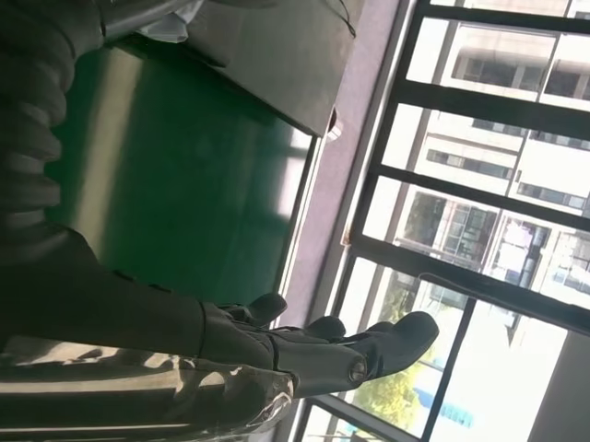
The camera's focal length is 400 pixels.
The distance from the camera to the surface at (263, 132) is 0.62 m.
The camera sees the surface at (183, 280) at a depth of 0.56 m.
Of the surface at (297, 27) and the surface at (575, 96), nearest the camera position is the surface at (297, 27).
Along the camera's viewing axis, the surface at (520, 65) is 2.53 m out.
